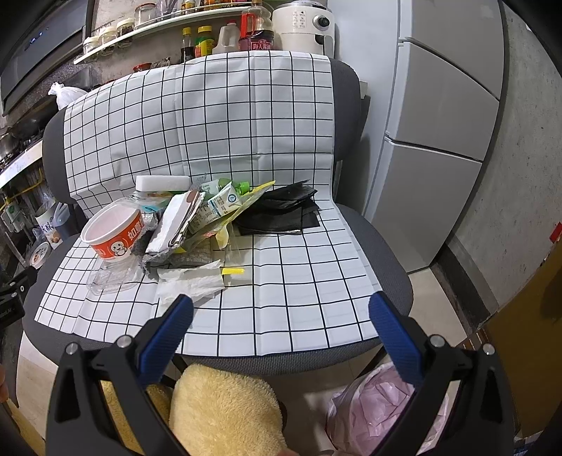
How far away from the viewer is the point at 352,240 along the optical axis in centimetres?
39.0

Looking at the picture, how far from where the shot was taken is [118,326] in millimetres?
230

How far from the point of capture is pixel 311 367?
0.798ft

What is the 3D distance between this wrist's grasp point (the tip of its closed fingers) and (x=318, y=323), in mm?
167

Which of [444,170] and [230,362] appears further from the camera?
[444,170]

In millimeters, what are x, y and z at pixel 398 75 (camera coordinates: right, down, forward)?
(267, -364, 332)

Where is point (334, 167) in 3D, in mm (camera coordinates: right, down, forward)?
(128, -162, 481)

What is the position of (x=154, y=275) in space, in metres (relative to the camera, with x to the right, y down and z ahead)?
(-0.204, 0.063, 0.305)

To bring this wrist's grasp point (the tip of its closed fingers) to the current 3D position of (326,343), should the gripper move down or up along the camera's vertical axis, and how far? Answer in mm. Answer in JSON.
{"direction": "down", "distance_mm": 99}

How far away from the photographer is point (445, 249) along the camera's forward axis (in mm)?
849

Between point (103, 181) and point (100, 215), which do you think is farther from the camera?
point (103, 181)

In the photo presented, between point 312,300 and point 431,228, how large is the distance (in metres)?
0.679

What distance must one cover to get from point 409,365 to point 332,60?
21.42 inches

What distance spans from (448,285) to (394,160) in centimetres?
78.4

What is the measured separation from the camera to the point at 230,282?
0.315 metres

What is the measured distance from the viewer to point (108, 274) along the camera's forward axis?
0.309m

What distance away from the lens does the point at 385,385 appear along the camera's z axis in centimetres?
36.9

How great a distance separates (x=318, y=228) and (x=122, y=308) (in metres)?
0.380

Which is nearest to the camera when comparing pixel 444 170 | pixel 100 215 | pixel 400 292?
pixel 400 292

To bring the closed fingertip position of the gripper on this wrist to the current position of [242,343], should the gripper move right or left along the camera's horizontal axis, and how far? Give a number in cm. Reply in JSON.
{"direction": "left", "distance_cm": 4.8}

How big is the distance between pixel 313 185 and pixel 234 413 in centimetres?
47.0

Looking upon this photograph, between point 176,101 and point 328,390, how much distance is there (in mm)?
872

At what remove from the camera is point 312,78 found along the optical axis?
1.224 feet

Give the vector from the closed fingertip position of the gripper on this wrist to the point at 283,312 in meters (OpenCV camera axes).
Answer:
(0.004, 0.066, 0.151)

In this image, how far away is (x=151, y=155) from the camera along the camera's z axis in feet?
1.259

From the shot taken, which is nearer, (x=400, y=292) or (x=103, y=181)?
(x=400, y=292)

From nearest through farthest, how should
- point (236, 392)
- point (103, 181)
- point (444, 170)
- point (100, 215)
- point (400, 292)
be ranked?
point (236, 392)
point (400, 292)
point (100, 215)
point (103, 181)
point (444, 170)
